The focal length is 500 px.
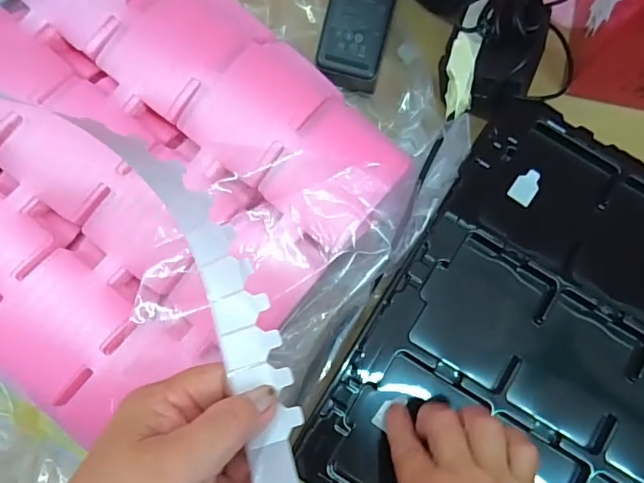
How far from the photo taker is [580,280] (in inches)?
14.62

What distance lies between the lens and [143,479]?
0.626 feet

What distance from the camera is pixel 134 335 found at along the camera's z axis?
0.35 m

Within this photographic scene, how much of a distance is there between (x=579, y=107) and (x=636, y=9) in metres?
0.21

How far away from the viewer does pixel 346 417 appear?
34.2cm

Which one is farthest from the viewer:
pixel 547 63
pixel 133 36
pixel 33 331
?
pixel 547 63

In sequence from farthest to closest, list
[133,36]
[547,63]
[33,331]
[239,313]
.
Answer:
[547,63], [133,36], [33,331], [239,313]

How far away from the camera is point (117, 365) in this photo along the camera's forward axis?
347 millimetres

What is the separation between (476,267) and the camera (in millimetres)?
576

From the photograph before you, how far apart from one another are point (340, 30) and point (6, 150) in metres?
0.27

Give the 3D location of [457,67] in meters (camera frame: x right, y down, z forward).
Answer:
(0.111, -0.140, 0.420)

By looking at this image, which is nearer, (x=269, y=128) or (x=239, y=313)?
(x=239, y=313)

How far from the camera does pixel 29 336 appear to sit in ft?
1.14

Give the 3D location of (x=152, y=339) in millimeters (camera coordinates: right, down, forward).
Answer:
(-121, 71, 357)

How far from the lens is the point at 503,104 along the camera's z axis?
407 mm

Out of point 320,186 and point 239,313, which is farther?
point 320,186

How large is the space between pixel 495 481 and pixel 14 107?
1.357 ft

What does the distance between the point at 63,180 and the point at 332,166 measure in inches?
7.81

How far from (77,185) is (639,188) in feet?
1.40

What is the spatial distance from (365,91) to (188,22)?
15.4cm

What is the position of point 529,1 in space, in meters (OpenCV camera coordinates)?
(0.162, -0.185, 0.405)

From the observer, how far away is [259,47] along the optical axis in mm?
404

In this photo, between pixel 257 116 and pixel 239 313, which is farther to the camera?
pixel 257 116
